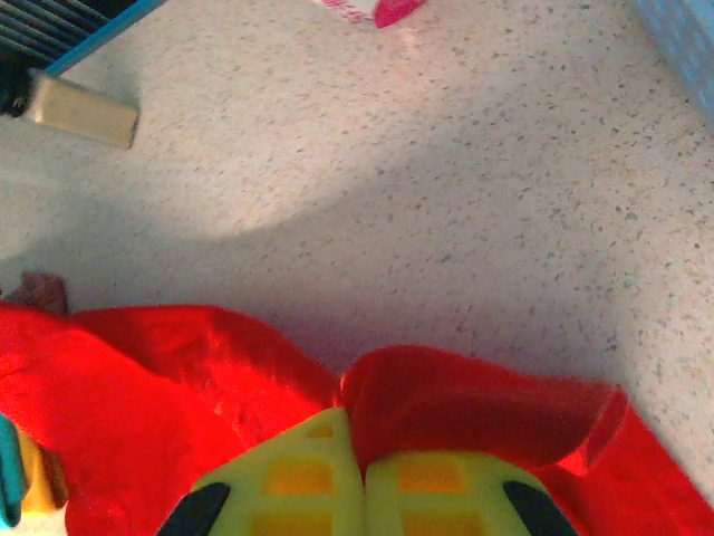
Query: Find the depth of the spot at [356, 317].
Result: Around 302 mm.
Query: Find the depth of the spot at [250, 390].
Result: Around 315 mm.
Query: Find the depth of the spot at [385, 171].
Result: Around 293 mm.
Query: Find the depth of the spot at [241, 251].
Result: Around 354 mm.
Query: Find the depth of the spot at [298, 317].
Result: Around 326 mm.
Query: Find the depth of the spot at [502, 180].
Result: Around 256 mm.
